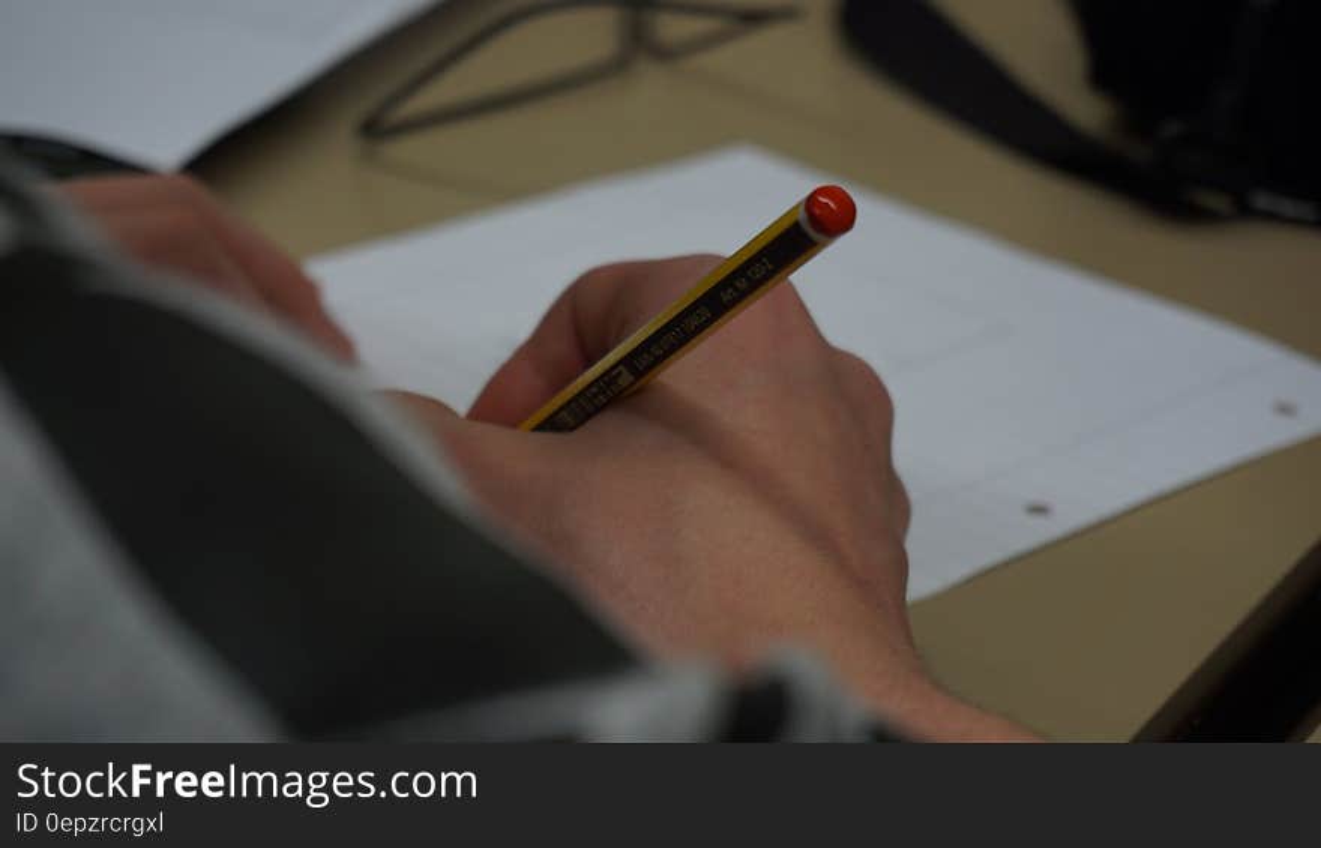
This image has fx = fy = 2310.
Operator: Ignore everything else; how wide is the pencil at column 703, row 309, in mm?
Robot: 8 mm
